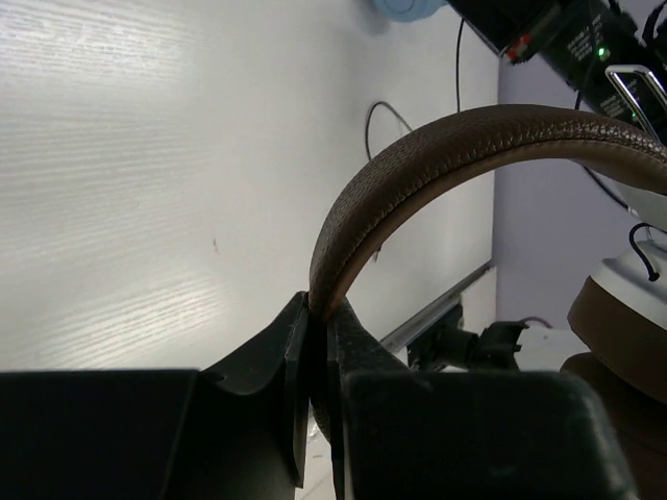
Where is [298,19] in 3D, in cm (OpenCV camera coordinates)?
(-3.4, -21.4, 36.6)

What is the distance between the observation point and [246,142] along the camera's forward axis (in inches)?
13.34

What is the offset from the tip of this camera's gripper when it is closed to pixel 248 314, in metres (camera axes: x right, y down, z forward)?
(-0.073, 0.036, 0.215)

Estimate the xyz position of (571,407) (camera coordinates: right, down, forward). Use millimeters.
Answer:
(19, 12, 32)

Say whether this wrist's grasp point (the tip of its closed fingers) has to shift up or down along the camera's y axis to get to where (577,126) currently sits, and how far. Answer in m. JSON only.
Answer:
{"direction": "up", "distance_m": 0.049}

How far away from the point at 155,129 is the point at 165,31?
2.61 inches

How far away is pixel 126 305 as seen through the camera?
0.28m

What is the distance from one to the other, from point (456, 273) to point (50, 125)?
2.120ft

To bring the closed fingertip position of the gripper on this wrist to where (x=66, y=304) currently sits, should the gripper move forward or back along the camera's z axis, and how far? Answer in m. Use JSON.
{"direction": "forward", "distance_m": 0.098}

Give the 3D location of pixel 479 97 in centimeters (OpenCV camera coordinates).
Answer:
(25.4, -28.0, 71.6)

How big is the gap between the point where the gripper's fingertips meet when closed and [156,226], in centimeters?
18.8

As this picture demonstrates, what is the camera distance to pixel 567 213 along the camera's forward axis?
78.1 cm

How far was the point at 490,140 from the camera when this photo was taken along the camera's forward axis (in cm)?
10.3

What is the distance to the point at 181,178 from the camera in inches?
11.74

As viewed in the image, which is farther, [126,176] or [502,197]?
[502,197]

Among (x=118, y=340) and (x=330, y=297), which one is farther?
(x=118, y=340)

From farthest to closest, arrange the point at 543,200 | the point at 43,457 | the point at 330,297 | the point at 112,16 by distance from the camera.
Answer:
the point at 543,200 → the point at 112,16 → the point at 330,297 → the point at 43,457

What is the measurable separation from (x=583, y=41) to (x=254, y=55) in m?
0.27

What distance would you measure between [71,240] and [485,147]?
0.806 ft

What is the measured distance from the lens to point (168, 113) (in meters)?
0.28

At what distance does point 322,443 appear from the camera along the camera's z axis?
0.06 meters

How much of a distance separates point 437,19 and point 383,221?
22.55 inches

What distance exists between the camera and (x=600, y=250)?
2.499 ft

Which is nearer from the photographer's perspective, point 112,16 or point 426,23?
point 112,16

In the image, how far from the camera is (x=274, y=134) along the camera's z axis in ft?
1.19

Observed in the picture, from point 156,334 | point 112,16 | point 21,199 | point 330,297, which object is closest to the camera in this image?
point 330,297

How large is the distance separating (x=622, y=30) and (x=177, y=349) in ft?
1.40
